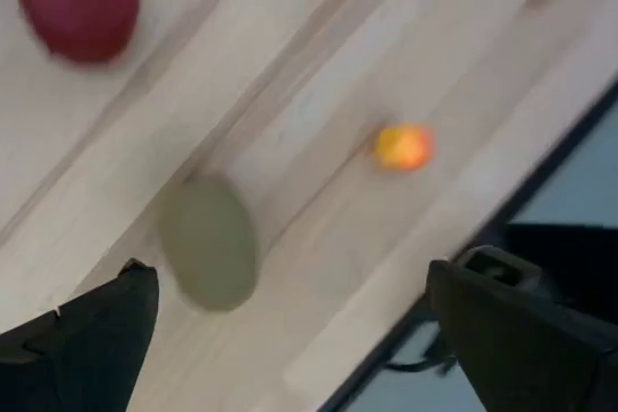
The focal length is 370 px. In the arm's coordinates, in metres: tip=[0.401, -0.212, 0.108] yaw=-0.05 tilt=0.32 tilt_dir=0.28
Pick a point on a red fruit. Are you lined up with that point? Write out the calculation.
Red fruit: pixel (84, 28)
Going straight down, the gripper lands at: (235, 215)
Offset right in the picture ≈ -0.059 m
Offset up in the picture ≈ 0.078 m
Picture right, in the arm's axes = (cos(yaw), sin(yaw)) = (cos(-0.05), sin(-0.05)) = (0.999, -0.050)
Picture up, in the arm's axes = (-sin(yaw), cos(yaw)) = (0.050, 0.999)
Move = offset right × picture right + offset up × picture up = -0.059 × (0.999, -0.050) + 0.078 × (0.050, 0.999) = (-0.055, 0.081) m
Target = tip + move = (0.401, -0.212) + (-0.055, 0.081) = (0.346, -0.131) m
Distance to move = √((-0.055)² + 0.081²) = 0.098 m
Lined up (within 0.02 m)? 0.098 ≥ 0.02, so no
